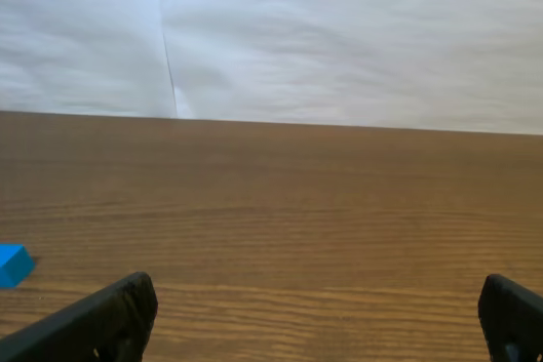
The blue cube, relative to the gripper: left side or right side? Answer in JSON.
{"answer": "left"}
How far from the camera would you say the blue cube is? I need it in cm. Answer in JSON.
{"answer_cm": 29.0}
